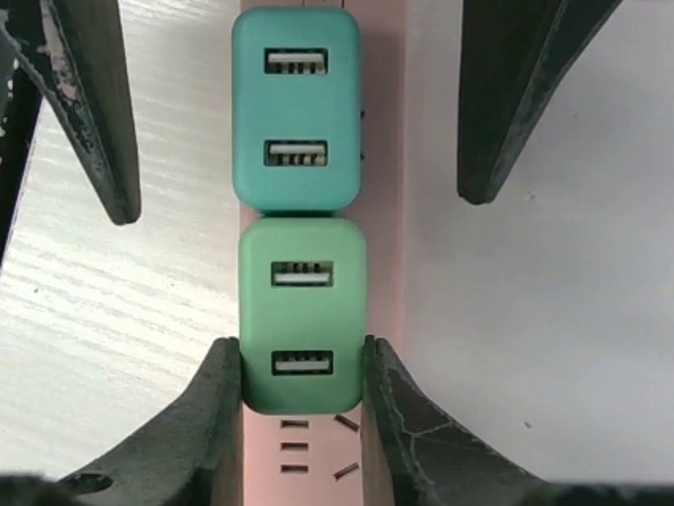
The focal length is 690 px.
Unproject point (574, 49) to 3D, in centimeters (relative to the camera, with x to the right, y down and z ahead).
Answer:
(4.1, -3.5, 12.1)

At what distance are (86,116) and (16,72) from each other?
10.8cm

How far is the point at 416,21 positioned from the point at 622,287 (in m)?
0.102

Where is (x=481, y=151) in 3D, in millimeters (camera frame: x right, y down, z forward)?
(30, -21, 147)

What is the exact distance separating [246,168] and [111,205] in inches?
1.17

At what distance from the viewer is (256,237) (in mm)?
135

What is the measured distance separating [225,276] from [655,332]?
0.436 ft

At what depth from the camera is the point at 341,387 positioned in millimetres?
138

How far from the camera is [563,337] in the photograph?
21.2 cm

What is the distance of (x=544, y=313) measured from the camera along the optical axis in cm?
21.2

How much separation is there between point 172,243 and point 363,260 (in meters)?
0.093

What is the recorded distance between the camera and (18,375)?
0.700 ft

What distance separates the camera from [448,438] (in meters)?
0.090

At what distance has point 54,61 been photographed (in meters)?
0.109

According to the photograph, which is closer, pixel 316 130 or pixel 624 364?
pixel 316 130

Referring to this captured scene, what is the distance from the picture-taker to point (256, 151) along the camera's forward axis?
13.4 centimetres

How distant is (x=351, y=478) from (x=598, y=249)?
0.332ft

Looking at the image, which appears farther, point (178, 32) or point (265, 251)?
point (178, 32)

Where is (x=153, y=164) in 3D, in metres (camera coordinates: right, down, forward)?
(-0.057, -0.027, 0.210)

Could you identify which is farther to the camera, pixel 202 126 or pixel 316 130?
pixel 202 126

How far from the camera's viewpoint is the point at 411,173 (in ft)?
0.687
